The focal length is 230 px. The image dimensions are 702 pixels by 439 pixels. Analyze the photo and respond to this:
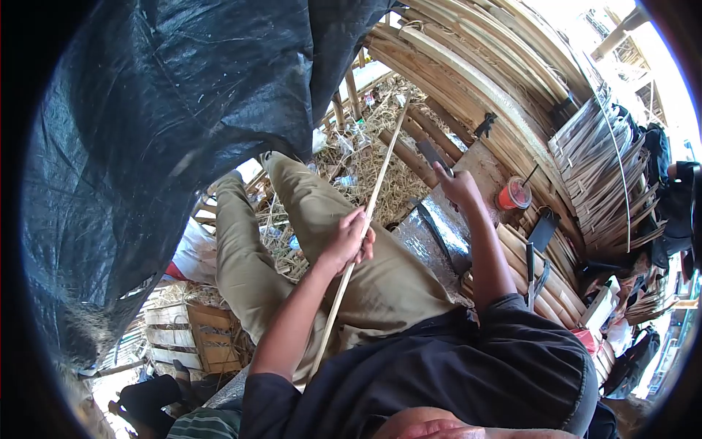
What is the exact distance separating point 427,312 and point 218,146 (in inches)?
26.64

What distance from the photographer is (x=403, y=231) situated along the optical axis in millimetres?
605

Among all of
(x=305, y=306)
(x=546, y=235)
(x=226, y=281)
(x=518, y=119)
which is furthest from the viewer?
(x=546, y=235)

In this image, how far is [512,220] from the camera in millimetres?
602

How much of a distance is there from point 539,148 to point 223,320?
1529 millimetres

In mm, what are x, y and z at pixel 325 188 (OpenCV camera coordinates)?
(-109, -77, 597)

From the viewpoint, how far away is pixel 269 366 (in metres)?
0.290

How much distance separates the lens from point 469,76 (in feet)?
1.634

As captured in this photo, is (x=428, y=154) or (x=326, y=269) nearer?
(x=326, y=269)

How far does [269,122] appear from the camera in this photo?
18.86 inches

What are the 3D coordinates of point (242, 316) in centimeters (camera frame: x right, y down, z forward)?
(-28.2, 22.6, 42.2)

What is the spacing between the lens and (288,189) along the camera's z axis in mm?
587

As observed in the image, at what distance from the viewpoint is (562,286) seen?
1.482 ft

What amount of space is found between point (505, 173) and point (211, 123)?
86.8cm

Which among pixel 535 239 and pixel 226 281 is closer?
pixel 226 281

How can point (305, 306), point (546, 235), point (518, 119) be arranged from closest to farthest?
point (305, 306) → point (518, 119) → point (546, 235)

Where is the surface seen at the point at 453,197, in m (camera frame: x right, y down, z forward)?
(0.181, -0.042, 0.442)

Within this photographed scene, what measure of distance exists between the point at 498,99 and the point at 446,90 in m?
0.172

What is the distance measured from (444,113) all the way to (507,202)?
369mm

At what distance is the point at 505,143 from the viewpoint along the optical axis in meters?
0.584

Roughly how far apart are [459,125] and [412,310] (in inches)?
24.53

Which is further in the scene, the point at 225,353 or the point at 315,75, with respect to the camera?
the point at 225,353

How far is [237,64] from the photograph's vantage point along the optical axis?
0.270 metres
